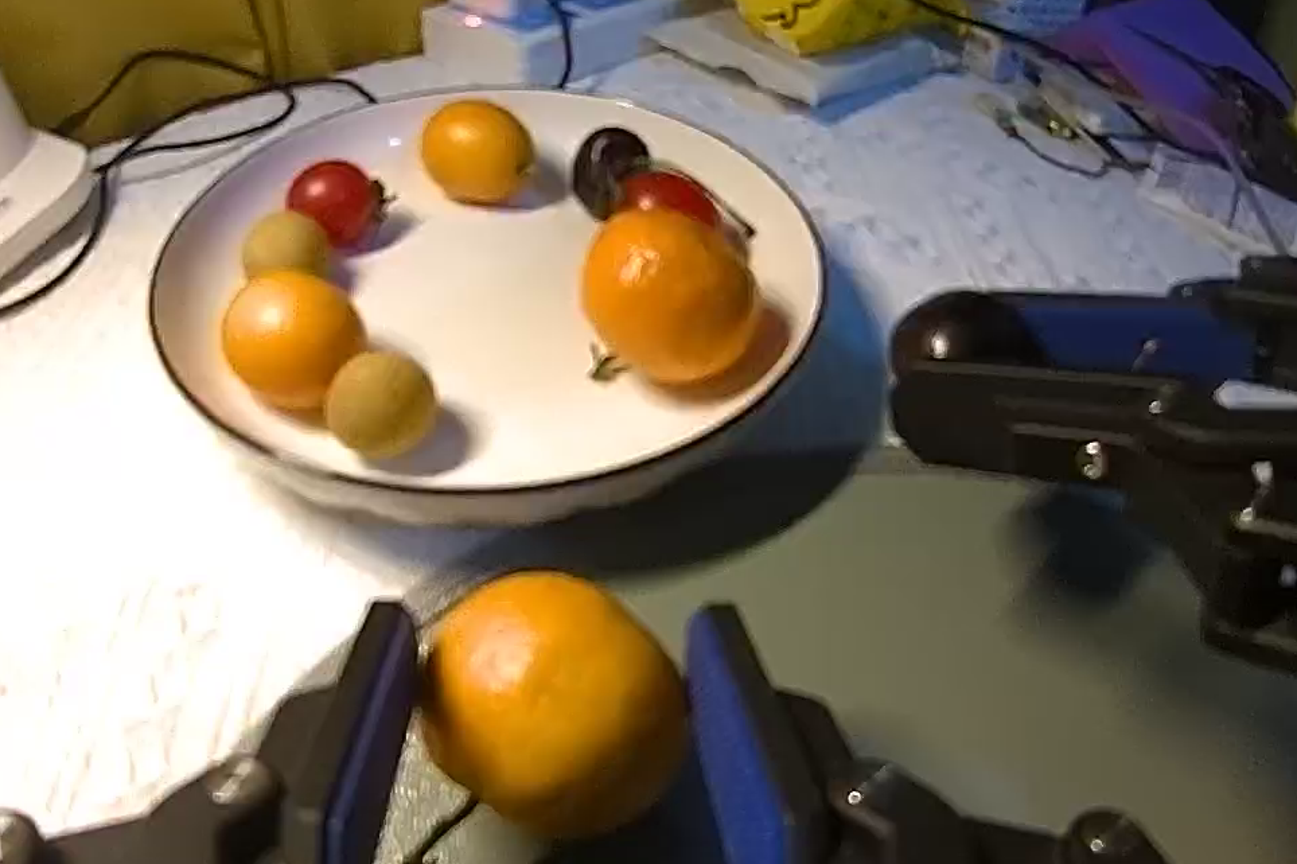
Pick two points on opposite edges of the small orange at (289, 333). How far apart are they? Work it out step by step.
Physical size ≈ 3.0 cm
Edges: (250, 387), (326, 283)
Apparent size = sqrt((326 - 250)^2 + (387 - 283)^2) = 129 px
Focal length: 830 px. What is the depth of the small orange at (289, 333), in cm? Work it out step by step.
Distance from the camera = focal length * physical size / apparent size = 830 * 3.0 / 129 = 19.3 cm
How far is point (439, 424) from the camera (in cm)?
19.5
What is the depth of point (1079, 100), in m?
0.322
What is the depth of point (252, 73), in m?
0.341
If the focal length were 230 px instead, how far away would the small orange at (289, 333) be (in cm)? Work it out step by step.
Distance from the camera = focal length * physical size / apparent size = 230 * 3.0 / 129 = 5.3 cm
